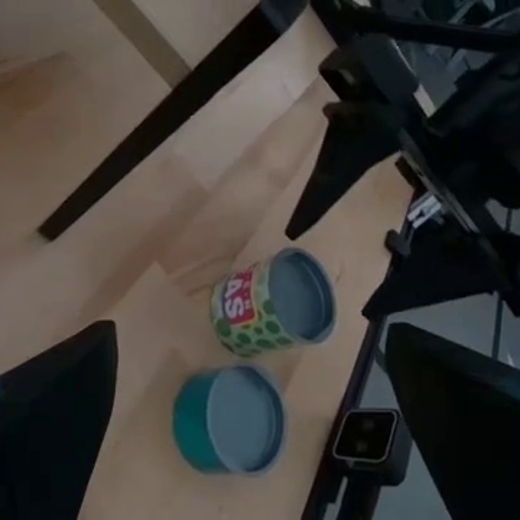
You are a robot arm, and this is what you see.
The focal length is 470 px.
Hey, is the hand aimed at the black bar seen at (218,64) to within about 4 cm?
nope
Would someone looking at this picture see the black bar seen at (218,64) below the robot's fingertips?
nope
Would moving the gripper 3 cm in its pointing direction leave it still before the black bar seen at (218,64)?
yep
